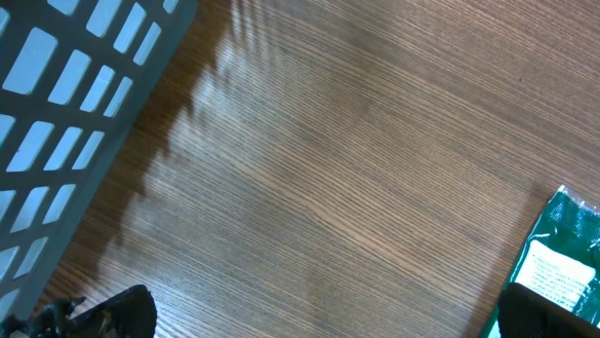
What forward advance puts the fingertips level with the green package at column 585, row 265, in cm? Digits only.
13.0

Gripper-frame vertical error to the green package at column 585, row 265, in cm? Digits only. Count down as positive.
9.3

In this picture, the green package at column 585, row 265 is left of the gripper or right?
right

